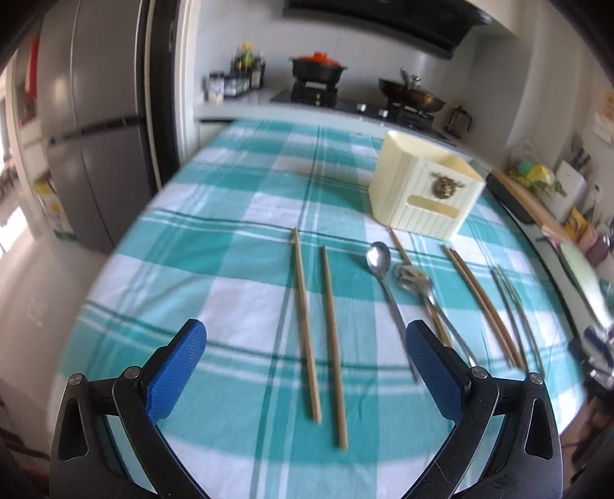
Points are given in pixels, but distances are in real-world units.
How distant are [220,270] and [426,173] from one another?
11.55 inches

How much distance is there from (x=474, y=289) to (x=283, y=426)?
0.315m

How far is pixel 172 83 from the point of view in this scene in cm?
49.4

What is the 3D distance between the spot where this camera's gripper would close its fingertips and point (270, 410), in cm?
10.0

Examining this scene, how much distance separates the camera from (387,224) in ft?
1.164

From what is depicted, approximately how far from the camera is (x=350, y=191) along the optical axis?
0.419m

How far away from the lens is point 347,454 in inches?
5.41

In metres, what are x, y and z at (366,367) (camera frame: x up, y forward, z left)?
(-0.106, 0.199, -0.057)

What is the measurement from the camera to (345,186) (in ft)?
1.407

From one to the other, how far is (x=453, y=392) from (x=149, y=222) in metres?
0.373

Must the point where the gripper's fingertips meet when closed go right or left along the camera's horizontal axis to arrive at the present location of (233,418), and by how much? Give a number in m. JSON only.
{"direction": "left", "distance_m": 0.057}

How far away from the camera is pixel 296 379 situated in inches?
7.22

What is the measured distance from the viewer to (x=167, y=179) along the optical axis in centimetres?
74.5

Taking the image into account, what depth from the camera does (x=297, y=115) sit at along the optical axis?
65.6cm

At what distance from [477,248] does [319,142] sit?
0.464 meters

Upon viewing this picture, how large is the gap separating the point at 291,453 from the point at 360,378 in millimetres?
93

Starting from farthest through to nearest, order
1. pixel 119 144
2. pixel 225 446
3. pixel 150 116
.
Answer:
pixel 119 144 → pixel 150 116 → pixel 225 446

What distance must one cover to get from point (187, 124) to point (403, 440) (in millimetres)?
890

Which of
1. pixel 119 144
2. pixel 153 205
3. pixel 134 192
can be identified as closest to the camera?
pixel 153 205

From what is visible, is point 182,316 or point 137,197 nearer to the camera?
point 182,316

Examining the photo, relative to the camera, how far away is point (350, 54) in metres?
0.881

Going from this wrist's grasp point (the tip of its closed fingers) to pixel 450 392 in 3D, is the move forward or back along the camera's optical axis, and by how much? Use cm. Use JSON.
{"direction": "back", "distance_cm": 6.6}

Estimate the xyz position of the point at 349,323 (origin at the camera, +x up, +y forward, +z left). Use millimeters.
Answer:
(-71, 232, -45)

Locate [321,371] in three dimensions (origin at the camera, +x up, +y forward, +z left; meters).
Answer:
(-0.104, 0.192, -0.015)

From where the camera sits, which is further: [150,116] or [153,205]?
[150,116]

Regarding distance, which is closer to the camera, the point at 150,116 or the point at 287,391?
the point at 287,391

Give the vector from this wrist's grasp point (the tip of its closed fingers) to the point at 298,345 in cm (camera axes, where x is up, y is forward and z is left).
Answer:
(-4.9, 7.7, 0.6)
